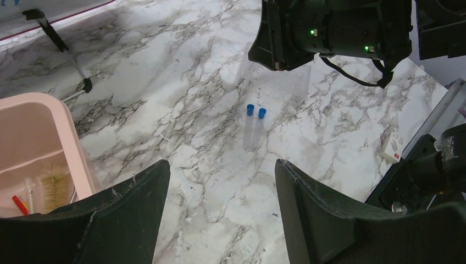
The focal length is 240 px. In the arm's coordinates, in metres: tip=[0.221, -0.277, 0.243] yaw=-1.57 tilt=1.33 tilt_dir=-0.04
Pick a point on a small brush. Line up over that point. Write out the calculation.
Small brush: pixel (55, 178)
Going straight down, the gripper lands at: (203, 215)
Offset right in the image ≈ -0.210 m
Offset up in the image ≈ 0.043 m
Image right, in the arm's axes = (cos(yaw), sin(yaw)) = (cos(-1.57), sin(-1.57)) = (0.001, -1.000)
Image up, in the arm's axes = (-sin(yaw), cos(yaw)) = (1.000, 0.001)
Move = offset right × image right + offset up × image up = -0.210 × (0.001, -1.000) + 0.043 × (1.000, 0.001) = (0.043, 0.210) m
Goal = tip + move = (0.221, -0.277) + (0.043, 0.210) = (0.264, -0.067) m
Distance to move = √(0.043² + 0.210²) = 0.214 m
Lined up before the move (within 0.02 m)? 0.214 ≥ 0.02, so no
